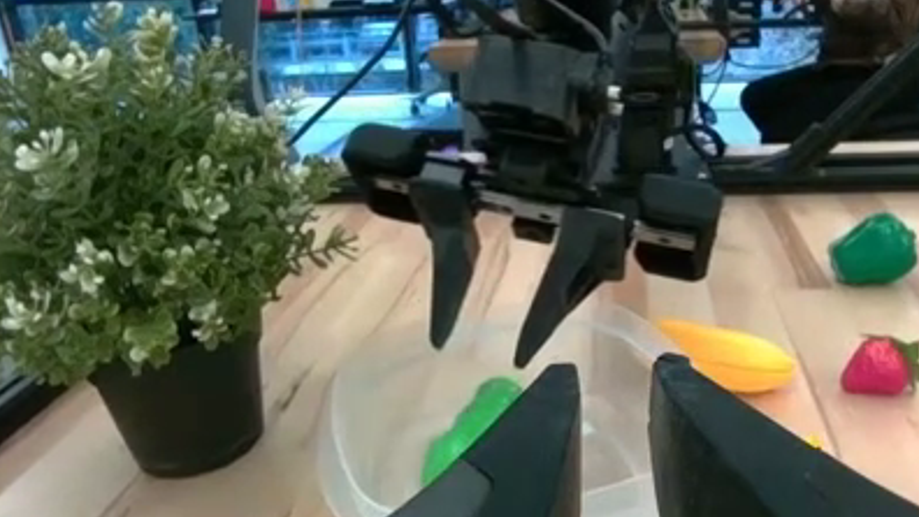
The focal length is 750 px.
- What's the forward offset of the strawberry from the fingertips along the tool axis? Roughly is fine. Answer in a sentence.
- Depth-wise, along the approach, the strawberry lies in front of the fingers by 271 millimetres.
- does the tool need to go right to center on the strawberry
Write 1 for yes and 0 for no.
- 1
